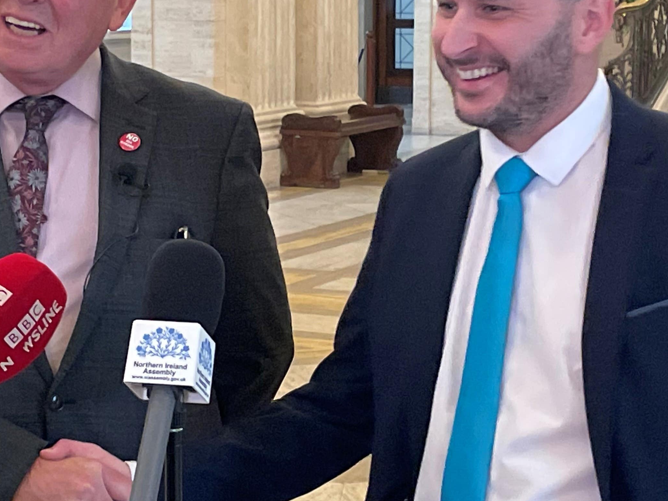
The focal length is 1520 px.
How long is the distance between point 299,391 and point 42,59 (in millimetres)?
616

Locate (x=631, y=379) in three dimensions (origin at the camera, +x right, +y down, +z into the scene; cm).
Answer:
(37, 16, 188)

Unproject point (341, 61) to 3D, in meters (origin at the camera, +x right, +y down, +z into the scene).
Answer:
(0.07, -1.81, 14.56)

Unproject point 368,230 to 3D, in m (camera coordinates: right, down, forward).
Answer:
(0.25, -0.15, 11.12)

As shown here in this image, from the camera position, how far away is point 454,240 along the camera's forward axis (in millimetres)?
2067

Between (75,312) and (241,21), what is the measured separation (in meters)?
10.9

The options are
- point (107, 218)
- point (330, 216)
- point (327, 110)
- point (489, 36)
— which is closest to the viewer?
point (489, 36)

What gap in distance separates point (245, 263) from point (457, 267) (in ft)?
1.39

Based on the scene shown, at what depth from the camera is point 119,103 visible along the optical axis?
232 centimetres

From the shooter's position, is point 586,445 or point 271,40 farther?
point 271,40

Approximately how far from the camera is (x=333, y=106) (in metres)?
14.5

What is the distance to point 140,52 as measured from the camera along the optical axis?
13115mm

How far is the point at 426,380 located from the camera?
2034 millimetres

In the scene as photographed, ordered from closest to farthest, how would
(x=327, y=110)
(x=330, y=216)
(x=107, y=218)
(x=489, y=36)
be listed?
(x=489, y=36) < (x=107, y=218) < (x=330, y=216) < (x=327, y=110)

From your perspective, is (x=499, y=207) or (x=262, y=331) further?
(x=262, y=331)

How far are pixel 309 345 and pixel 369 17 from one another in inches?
664

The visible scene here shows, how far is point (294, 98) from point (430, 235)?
12.0m

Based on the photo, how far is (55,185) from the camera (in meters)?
2.29

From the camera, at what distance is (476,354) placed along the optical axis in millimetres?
1954

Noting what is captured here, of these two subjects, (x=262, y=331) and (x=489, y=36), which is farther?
(x=262, y=331)

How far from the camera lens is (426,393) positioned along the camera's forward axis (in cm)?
203

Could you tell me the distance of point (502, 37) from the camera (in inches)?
74.3

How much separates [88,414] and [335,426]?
1.18 feet
